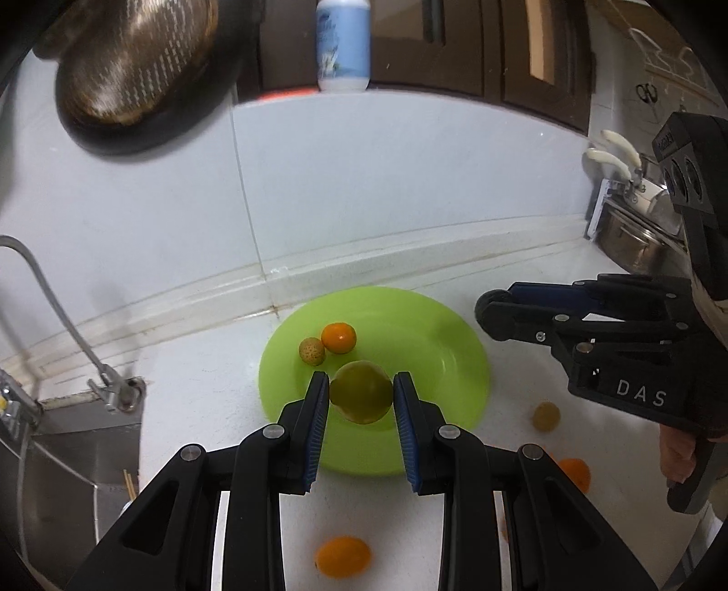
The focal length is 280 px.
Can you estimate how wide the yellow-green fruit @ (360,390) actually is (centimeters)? 2.8 cm.
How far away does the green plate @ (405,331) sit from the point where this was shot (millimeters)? 302 mm.
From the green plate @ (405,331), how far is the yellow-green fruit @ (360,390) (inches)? 7.8 in.
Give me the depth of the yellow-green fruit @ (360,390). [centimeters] 11.0 cm.
